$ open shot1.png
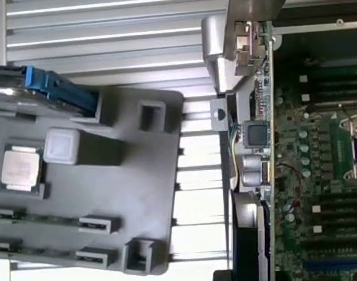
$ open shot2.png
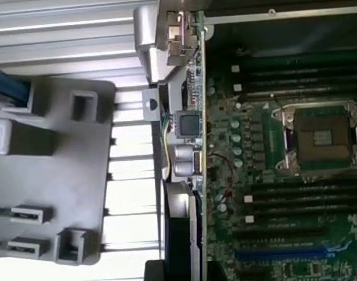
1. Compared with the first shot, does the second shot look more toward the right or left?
right
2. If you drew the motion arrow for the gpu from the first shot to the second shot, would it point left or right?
left
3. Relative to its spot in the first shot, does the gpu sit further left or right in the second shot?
left
